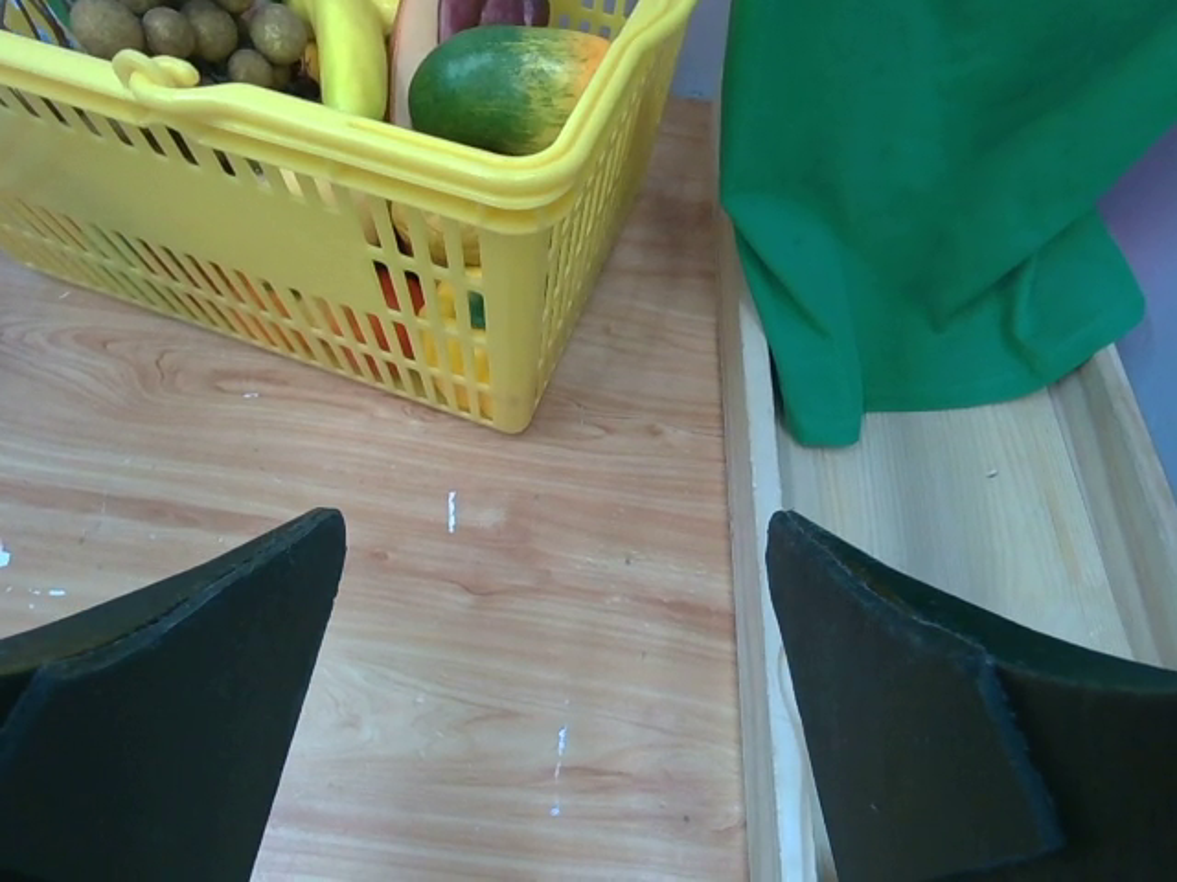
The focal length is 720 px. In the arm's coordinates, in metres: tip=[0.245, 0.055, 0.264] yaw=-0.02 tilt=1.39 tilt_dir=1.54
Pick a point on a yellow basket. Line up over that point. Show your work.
Yellow basket: pixel (243, 212)
Where the gripper would land: (546, 717)
Gap right in the picture ≈ -0.139 m
Gap up in the picture ≈ 0.182 m
Picture right, in the arm's axes = (cos(yaw), sin(yaw)) = (cos(-0.02), sin(-0.02)) = (1.000, -0.020)
Picture up, in the arm's axes = (-sin(yaw), cos(yaw)) = (0.020, 1.000)
Move = gap right × picture right + gap up × picture up = -0.139 × (1.000, -0.020) + 0.182 × (0.020, 1.000) = (-0.135, 0.185) m
Target = tip + move = (0.245, 0.055) + (-0.135, 0.185) = (0.110, 0.240) m
Distance to move = √((-0.135)² + 0.185²) = 0.229 m
Lined up already (within 0.02 m)? 0.229 ≥ 0.02, so no
